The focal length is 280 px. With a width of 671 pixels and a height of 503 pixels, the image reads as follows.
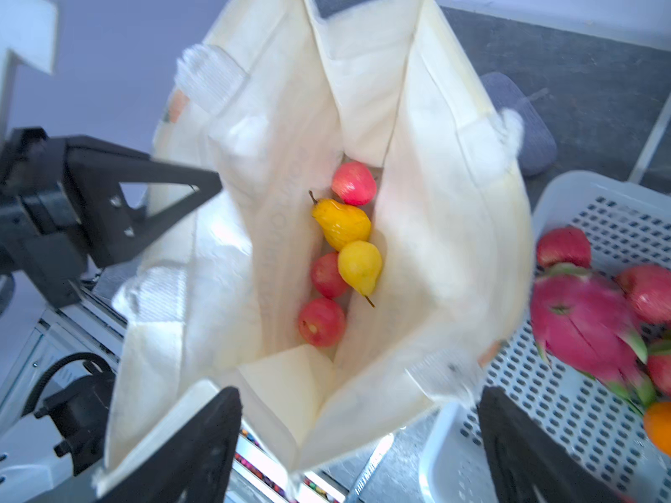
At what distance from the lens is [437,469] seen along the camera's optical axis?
27.0 centimetres

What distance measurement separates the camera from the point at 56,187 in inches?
5.94

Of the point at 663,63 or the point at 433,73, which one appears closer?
the point at 433,73

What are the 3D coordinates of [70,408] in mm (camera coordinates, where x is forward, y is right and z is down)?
(336, -284, 158)

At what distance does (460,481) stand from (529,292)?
0.239 meters

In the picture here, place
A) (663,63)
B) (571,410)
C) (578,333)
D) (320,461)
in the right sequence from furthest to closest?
(663,63) → (571,410) → (578,333) → (320,461)

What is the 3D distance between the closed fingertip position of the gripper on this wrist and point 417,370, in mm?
86

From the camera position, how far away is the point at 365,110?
27.8 centimetres

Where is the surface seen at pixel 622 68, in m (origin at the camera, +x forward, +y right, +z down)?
(0.367, 0.419, -0.251)

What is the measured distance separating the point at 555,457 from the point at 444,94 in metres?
0.191

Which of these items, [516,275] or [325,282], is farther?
[325,282]

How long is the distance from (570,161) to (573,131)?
45 mm

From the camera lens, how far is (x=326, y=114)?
0.325m

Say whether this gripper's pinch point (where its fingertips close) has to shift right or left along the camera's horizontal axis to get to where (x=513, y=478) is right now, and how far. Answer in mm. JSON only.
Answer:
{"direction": "right", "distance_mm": 43}

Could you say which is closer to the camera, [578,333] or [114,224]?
[114,224]

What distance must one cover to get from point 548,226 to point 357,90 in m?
0.273

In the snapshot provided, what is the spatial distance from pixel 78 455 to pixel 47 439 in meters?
0.034

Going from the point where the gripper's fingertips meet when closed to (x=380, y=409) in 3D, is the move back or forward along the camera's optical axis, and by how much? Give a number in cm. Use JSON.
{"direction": "forward", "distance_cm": 6.7}

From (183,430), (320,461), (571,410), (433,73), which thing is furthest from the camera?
(571,410)

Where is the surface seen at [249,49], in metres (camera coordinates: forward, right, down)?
(0.200, -0.059, -0.133)

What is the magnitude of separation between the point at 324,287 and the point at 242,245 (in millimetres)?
157

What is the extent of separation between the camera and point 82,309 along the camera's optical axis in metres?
0.558

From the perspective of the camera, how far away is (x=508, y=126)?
155mm

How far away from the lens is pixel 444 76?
178 millimetres

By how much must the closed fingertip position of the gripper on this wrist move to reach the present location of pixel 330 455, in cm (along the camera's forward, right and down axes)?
(6.0, -0.9, 5.5)

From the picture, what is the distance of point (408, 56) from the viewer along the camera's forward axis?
203 mm

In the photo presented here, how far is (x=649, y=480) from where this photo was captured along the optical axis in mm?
280
